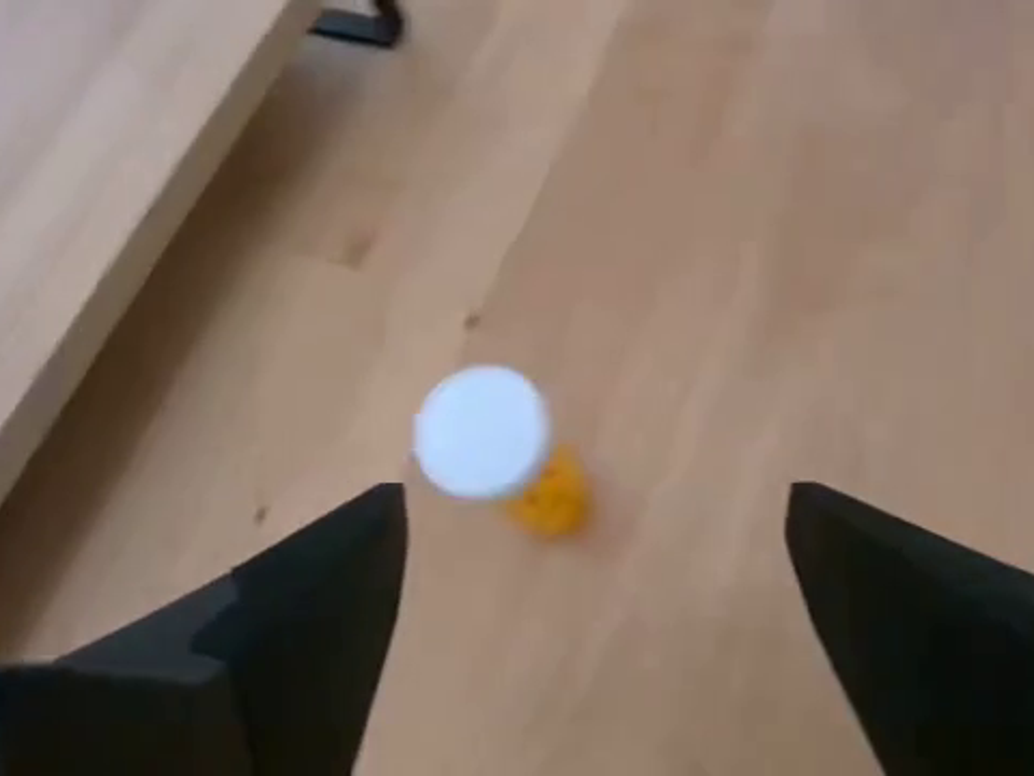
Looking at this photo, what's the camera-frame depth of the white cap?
around 13.1 cm
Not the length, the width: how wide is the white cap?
around 2.6 cm
